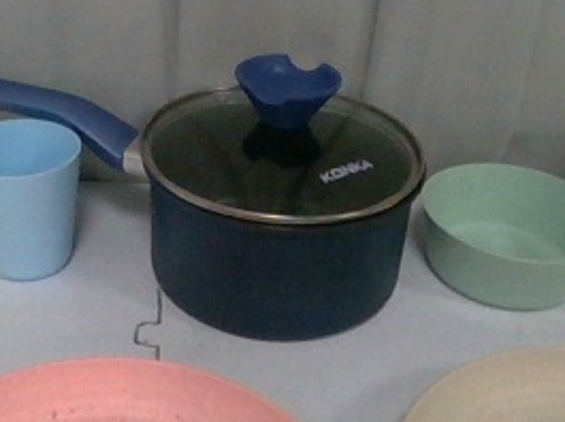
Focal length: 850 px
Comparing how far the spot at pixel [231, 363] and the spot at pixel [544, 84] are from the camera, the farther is the spot at pixel [544, 84].
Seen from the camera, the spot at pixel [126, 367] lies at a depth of 0.435 meters.
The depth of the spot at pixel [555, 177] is 0.604 meters.
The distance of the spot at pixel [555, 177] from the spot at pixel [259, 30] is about 0.226 meters.
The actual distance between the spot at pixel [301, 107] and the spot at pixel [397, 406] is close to 0.172 meters.
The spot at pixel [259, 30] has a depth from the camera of 0.557 meters.
